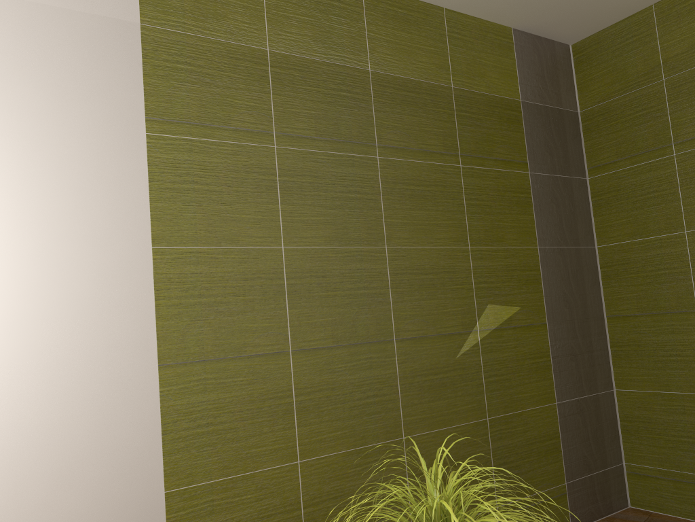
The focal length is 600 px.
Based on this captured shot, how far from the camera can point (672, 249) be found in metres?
3.21

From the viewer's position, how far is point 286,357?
92.8 inches

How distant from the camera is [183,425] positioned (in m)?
2.11

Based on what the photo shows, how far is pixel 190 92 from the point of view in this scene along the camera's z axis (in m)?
2.28

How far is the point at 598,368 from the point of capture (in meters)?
3.44

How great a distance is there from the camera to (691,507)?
10.3 ft

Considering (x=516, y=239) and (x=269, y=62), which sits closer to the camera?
(x=269, y=62)

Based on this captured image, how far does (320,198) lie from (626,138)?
1958mm

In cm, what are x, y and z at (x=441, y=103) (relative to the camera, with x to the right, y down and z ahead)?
(47, -79, 302)

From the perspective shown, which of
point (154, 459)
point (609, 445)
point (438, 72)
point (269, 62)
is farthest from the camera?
point (609, 445)

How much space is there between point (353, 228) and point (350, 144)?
381 mm

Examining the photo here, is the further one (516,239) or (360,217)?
(516,239)

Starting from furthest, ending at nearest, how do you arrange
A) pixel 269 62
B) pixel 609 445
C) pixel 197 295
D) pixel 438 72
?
pixel 609 445 > pixel 438 72 > pixel 269 62 > pixel 197 295

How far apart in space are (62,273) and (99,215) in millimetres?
231

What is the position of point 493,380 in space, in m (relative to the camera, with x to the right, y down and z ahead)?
(0.72, 0.59, 2.96)

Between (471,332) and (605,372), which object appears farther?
(605,372)

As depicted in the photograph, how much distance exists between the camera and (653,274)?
3.29 meters

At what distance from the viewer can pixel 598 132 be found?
11.7ft

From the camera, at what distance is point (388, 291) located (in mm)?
2678

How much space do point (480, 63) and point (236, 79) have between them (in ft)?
4.77

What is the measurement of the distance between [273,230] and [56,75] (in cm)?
93

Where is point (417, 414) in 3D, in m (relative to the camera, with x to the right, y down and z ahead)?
(0.31, 0.68, 2.68)

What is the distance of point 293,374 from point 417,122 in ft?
4.46
